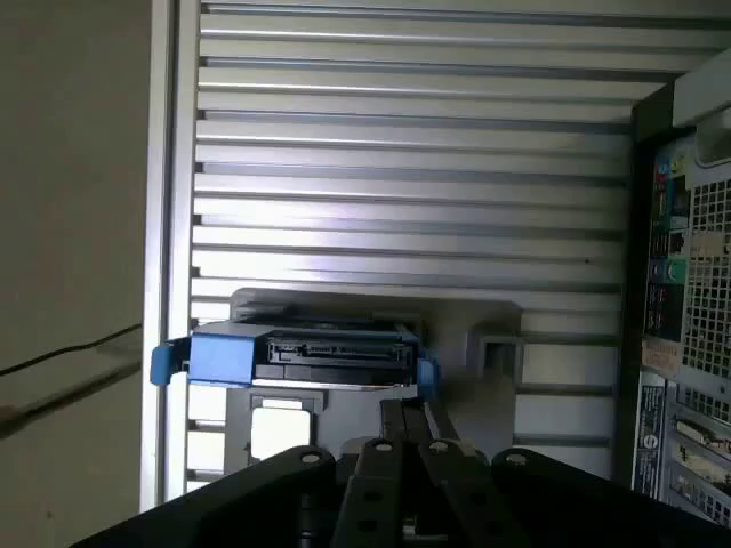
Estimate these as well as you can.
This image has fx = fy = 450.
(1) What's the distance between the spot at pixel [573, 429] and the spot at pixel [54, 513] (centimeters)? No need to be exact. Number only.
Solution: 136
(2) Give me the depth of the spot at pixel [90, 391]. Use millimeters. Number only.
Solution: 1157
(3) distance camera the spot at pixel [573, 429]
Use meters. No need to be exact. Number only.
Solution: 0.35
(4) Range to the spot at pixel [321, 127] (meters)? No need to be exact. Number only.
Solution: 0.35
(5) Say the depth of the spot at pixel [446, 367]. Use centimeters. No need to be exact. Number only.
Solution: 35
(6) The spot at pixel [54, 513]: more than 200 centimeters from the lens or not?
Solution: no
